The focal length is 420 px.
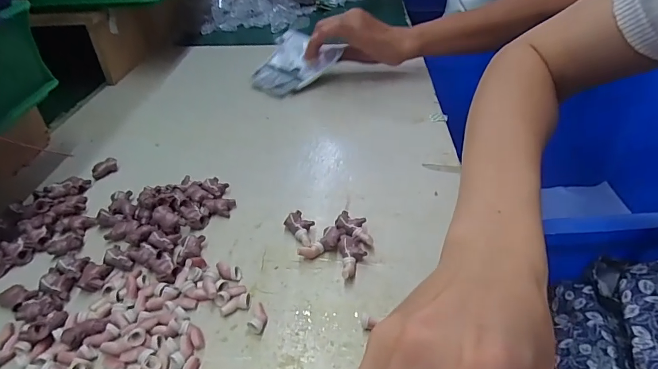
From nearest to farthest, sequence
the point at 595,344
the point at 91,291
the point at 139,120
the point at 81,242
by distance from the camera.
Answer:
the point at 91,291, the point at 81,242, the point at 595,344, the point at 139,120

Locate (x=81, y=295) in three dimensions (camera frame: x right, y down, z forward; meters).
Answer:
(-0.167, 0.075, 0.285)

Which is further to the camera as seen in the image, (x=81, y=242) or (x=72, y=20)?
(x=72, y=20)

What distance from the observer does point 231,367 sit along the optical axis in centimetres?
24.4

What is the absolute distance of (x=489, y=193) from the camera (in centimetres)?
24.2

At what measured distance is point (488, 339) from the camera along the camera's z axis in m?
0.150

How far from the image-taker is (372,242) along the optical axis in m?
0.310

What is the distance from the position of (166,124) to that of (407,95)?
0.286 meters

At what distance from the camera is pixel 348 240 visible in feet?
1.021

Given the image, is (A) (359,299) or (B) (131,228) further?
(B) (131,228)

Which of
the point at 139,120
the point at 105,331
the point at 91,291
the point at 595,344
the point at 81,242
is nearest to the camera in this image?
the point at 105,331

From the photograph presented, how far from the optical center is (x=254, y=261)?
0.310 meters

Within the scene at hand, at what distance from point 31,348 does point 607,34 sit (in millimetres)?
422

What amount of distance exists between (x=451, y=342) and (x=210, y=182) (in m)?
0.270

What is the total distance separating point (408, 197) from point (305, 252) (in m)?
0.110

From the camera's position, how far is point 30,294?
279 mm

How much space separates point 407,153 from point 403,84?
0.496 feet

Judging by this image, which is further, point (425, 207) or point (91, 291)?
point (425, 207)

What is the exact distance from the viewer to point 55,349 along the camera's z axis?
248mm

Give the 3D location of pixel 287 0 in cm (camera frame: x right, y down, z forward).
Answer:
(-7.8, -35.0, 80.4)

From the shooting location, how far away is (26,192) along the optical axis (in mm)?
419

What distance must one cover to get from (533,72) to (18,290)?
38.7 centimetres

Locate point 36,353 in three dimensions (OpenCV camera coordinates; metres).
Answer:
(-0.169, 0.098, 0.245)
